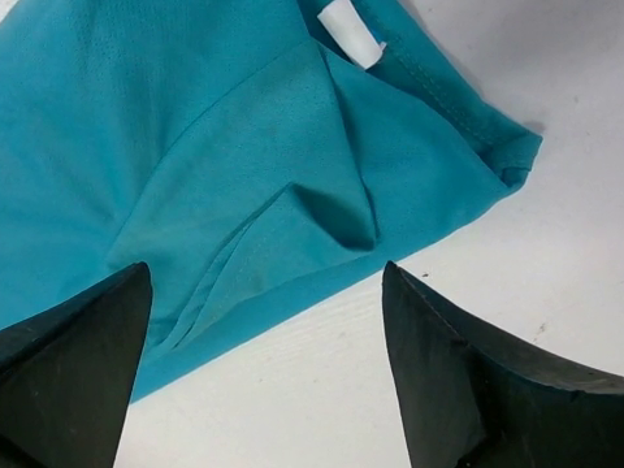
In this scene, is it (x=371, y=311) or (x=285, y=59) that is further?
(x=371, y=311)

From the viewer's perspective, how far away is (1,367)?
0.074 metres

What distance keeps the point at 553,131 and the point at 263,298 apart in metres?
0.148

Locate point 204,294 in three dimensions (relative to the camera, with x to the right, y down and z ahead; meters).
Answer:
(-0.054, 0.030, 0.256)

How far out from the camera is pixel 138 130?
0.205 m

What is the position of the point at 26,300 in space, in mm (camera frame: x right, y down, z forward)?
(-164, 39, 285)

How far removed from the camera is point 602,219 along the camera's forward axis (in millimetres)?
210

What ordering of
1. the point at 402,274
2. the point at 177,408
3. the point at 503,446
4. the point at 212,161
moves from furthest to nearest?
the point at 177,408 → the point at 212,161 → the point at 402,274 → the point at 503,446

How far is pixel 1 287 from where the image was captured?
28.3 cm

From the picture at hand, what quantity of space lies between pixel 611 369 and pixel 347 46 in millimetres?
195

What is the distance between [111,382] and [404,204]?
138mm

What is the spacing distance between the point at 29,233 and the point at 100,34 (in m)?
0.120

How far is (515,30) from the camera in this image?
0.178 metres

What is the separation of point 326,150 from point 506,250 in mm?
90

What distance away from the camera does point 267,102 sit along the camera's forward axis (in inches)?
7.69

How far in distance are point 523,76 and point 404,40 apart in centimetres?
4.4

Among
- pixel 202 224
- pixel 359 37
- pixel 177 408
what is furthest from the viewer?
pixel 177 408

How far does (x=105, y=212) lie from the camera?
0.764 feet

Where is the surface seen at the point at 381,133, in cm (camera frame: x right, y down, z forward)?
(2.7, -3.9, 20.0)

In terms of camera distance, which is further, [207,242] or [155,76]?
[207,242]

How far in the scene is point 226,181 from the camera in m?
0.220

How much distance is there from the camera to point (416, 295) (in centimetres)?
11.8
